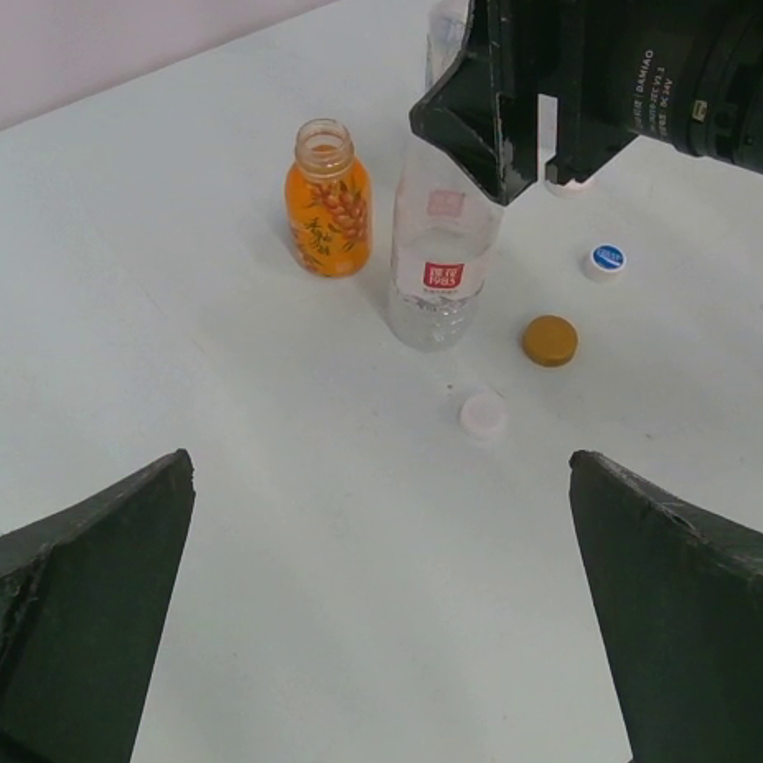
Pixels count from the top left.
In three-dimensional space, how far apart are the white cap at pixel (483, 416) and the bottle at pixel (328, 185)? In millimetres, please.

roughly 194 mm

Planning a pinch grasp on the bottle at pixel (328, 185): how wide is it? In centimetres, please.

roughly 6.0 cm

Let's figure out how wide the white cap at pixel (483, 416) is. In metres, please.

roughly 0.033 m

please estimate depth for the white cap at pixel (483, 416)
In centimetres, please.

roughly 45.9 cm

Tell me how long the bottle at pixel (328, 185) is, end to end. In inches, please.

roughly 4.6 in

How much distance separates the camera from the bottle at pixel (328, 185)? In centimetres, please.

roughly 44.2 cm

